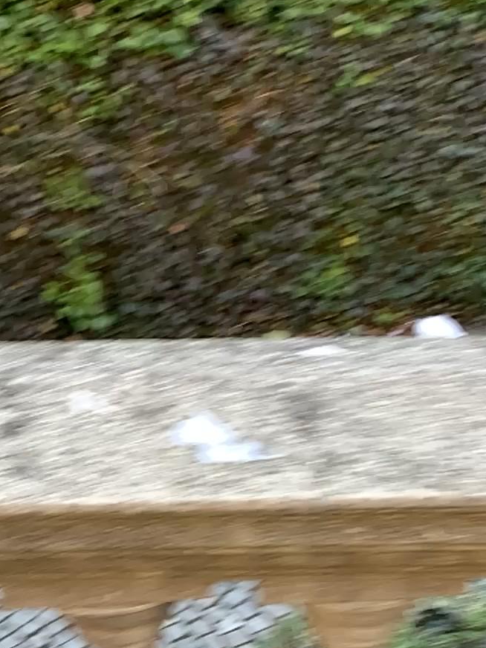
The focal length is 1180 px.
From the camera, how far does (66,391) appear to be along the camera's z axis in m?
1.14

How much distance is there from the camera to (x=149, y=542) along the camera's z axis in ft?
3.40

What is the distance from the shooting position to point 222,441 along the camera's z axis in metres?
1.06

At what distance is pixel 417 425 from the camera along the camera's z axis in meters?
1.08

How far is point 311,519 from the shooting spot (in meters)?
1.01

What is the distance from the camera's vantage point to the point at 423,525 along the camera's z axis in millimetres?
1021

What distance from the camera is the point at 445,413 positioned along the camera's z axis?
1.10 m
